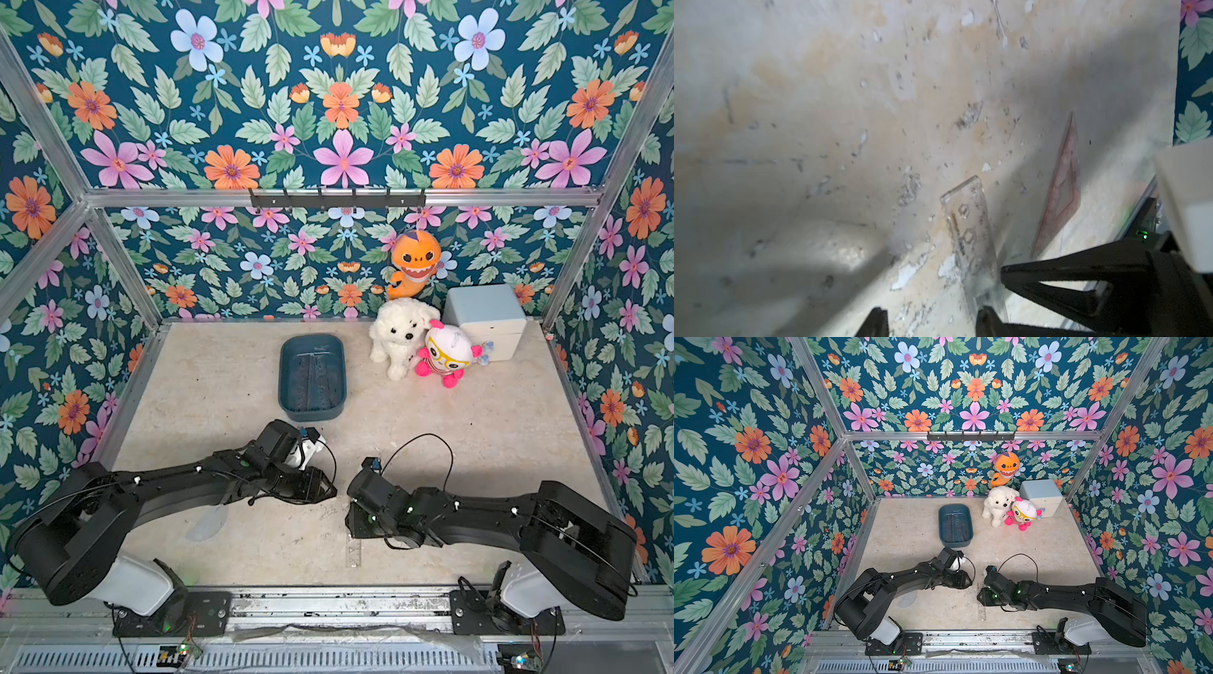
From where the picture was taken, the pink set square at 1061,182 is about 22.2 centimetres away.
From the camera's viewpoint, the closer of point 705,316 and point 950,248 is point 705,316.
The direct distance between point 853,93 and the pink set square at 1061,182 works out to 19.1 centimetres.
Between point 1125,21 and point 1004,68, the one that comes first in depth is point 1004,68.
